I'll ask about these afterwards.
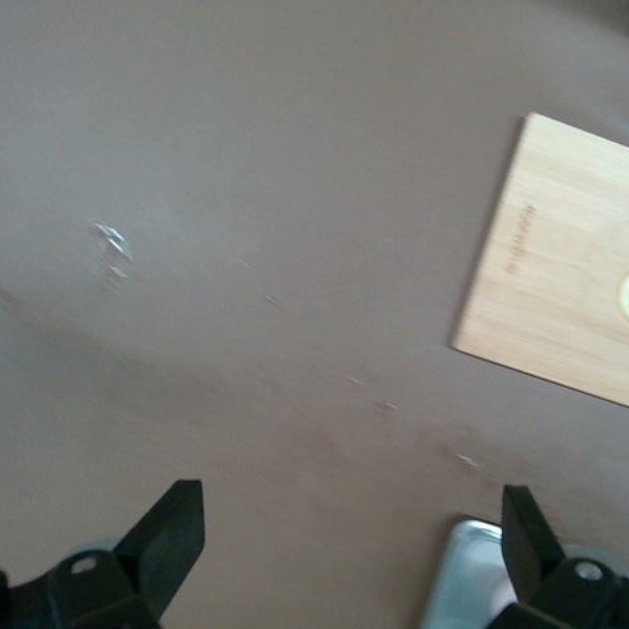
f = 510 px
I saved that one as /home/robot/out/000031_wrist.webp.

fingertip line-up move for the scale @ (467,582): Right 3 inches / down 8 inches
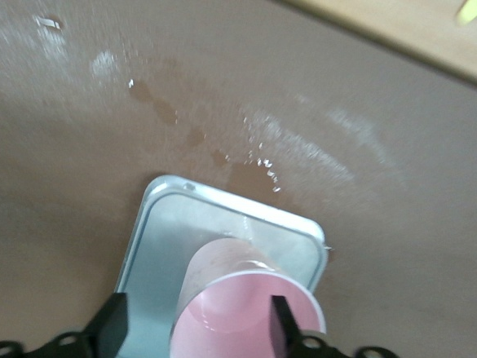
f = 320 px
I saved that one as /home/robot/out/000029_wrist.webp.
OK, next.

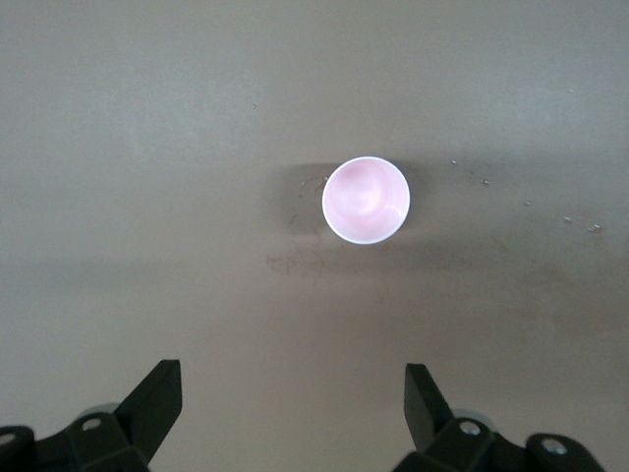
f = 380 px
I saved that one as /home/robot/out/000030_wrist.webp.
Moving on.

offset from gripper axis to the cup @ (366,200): Right 2 inches / up 3 inches
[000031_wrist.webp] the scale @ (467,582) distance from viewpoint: 18 inches
